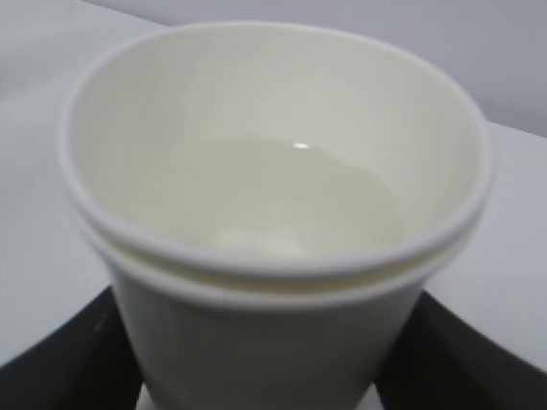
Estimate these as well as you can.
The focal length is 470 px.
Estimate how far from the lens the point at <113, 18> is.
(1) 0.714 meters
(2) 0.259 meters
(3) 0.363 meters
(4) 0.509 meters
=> 3
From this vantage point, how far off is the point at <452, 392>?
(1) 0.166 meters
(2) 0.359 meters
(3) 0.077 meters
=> 3
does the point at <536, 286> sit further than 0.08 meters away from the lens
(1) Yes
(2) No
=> 1
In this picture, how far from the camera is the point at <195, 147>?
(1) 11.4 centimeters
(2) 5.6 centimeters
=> 1
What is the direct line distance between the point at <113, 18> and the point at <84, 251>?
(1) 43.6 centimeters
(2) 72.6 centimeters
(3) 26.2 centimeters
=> 3
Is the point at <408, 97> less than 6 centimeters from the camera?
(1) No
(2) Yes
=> 1
